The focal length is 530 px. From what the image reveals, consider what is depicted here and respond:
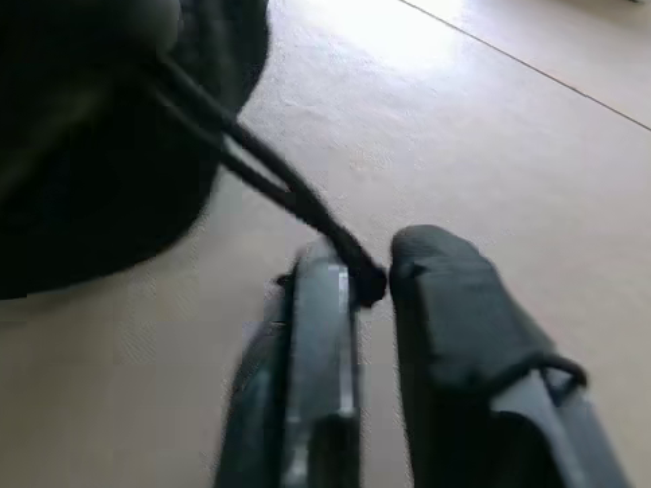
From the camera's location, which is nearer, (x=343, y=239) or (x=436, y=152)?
(x=343, y=239)

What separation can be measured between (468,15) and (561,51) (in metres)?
0.042

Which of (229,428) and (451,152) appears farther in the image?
(451,152)

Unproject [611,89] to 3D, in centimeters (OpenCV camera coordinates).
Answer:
(10.8, -5.8, 19.7)

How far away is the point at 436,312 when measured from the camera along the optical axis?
64mm

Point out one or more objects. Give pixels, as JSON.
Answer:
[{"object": "thin black cord", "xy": [288, 194]}]

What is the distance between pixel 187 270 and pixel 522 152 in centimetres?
11.2

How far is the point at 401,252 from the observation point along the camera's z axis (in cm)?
8.3

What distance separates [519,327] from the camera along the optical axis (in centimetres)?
6.4

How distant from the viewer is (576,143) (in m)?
0.175

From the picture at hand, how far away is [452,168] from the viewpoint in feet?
0.531

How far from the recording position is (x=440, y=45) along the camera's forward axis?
21.0 cm

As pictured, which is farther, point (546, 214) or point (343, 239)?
point (546, 214)

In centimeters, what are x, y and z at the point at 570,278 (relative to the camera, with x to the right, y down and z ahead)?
(6.2, 0.9, 13.5)

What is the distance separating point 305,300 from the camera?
2.80 inches

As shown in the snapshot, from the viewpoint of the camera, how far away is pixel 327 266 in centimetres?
8.0

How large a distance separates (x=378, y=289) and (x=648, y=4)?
0.249 metres

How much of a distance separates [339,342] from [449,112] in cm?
13.6
